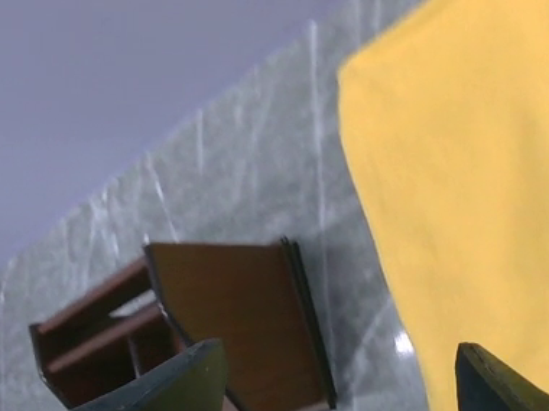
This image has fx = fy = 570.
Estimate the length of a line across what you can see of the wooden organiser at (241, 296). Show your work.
Real span: about 22.9 cm
Opposite edges: (44, 378), (312, 309)
Apparent span = sqrt((312 - 44)^2 + (378 - 309)^2) = 277 px
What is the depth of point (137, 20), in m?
0.41
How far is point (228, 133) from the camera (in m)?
0.52
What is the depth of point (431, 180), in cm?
36.5
